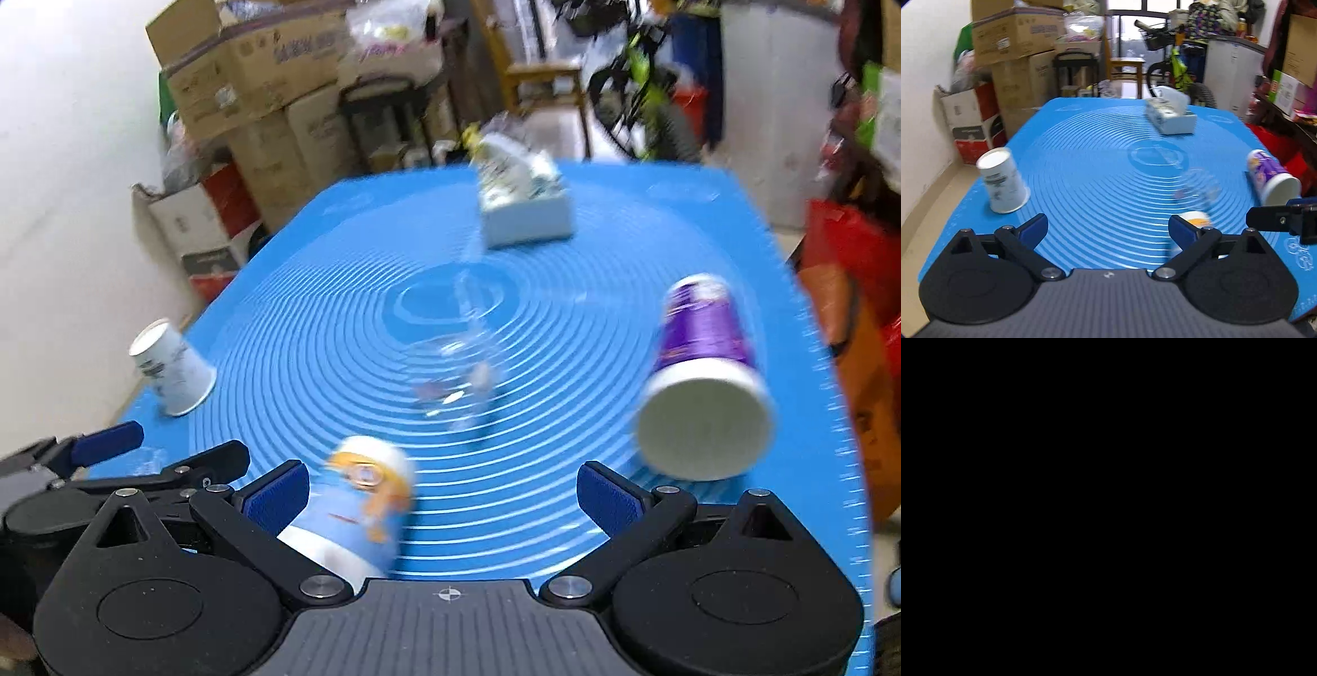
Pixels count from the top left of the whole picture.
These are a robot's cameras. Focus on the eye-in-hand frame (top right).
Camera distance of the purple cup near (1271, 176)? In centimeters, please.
~23.6 cm
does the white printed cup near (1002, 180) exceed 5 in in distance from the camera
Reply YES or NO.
YES
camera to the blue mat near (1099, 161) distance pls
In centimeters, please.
~36.7 cm
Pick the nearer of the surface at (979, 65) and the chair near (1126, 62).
the surface at (979, 65)
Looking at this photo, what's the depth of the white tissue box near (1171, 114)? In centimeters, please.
~42.5 cm
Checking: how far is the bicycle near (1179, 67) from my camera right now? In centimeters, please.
~113.2 cm
